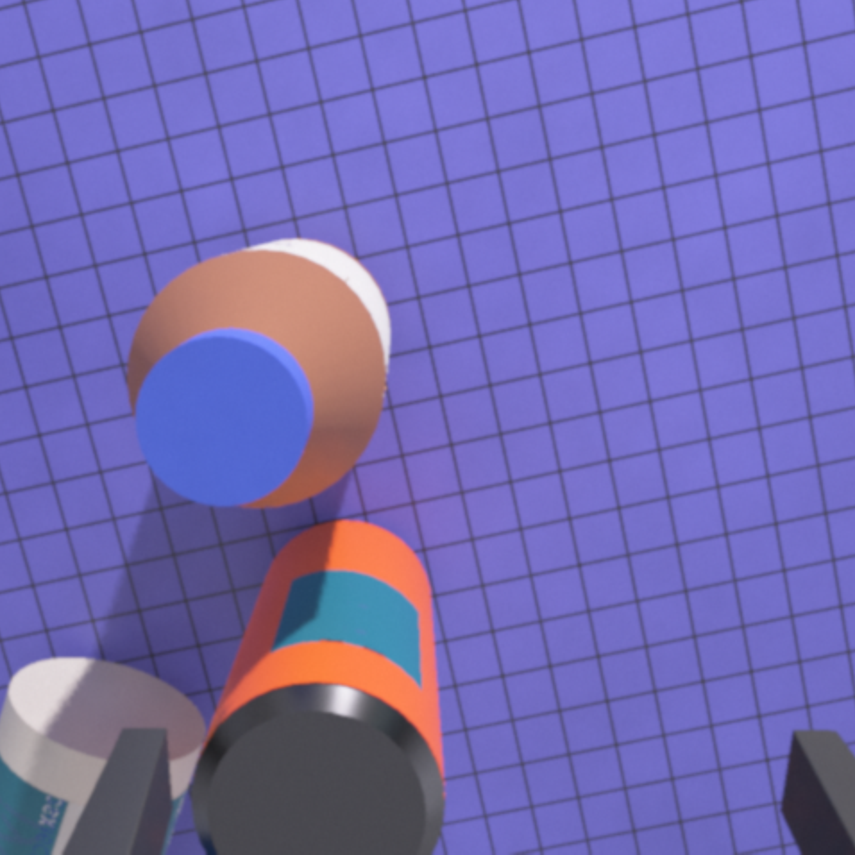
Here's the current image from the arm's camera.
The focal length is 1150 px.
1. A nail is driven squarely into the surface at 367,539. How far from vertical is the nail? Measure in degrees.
90°
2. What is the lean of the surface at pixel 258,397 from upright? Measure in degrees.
90°
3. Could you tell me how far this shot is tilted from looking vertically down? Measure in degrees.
11°
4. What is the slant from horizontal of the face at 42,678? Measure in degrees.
90°
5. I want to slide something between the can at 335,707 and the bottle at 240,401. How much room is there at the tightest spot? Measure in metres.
0.032 meters
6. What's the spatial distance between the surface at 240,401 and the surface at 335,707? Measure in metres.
0.071 meters
